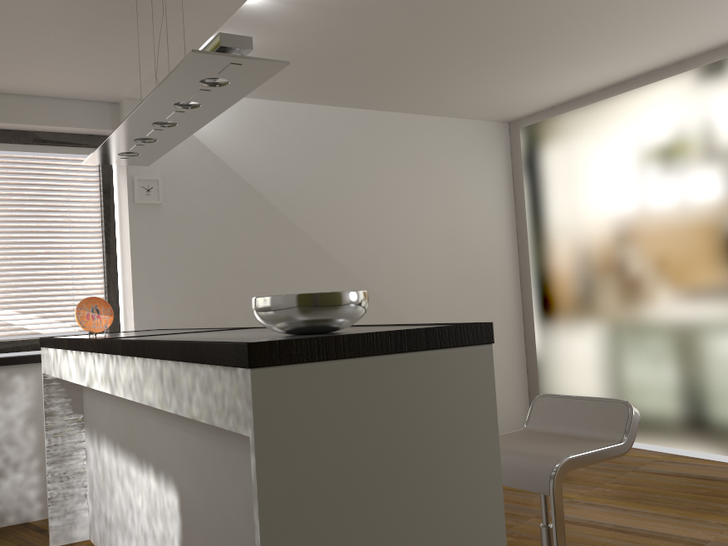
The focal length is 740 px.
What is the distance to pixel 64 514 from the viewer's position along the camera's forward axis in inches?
157

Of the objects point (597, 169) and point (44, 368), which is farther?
point (597, 169)

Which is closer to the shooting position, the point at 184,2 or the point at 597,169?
the point at 184,2

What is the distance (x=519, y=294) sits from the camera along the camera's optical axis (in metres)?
6.58

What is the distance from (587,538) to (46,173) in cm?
395

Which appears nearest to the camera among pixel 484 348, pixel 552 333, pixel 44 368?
pixel 484 348

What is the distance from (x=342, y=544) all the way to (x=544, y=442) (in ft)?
3.01

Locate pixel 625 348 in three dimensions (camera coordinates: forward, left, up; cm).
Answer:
(564, -198, -57)

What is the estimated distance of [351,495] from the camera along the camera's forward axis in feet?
5.29

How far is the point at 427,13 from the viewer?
4005 mm

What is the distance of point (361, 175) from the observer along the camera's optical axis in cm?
580

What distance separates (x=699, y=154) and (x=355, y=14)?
2.65m

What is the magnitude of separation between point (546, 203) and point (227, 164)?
2733 mm

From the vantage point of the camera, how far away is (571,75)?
17.5ft

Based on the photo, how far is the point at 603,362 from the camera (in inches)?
229

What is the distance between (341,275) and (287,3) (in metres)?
2.36

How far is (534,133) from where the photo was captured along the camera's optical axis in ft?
20.9

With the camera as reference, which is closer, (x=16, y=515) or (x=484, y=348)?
(x=484, y=348)

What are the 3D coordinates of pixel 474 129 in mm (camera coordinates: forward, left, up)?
(6439, -957, 1251)

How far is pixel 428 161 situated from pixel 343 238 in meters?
1.07

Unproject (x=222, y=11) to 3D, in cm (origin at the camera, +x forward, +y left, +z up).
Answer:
(356, 69, 127)

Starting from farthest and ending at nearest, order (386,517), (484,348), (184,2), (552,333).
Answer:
(552,333)
(184,2)
(484,348)
(386,517)

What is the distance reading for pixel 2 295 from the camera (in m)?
4.67
